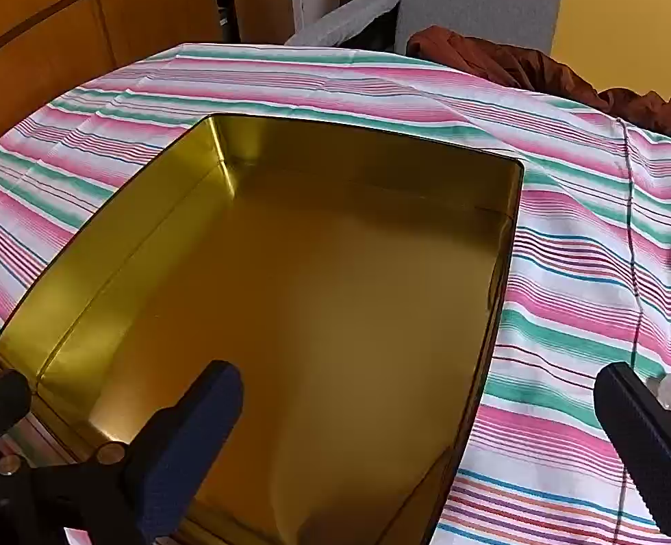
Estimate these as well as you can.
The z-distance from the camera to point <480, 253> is 26.6 centimetres.
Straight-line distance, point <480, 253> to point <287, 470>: 17.9 centimetres.
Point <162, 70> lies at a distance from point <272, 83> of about 24.3 centimetres.
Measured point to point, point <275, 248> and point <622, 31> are 85.9 centimetres apart.
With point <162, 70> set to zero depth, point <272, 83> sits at -10.1 centimetres.
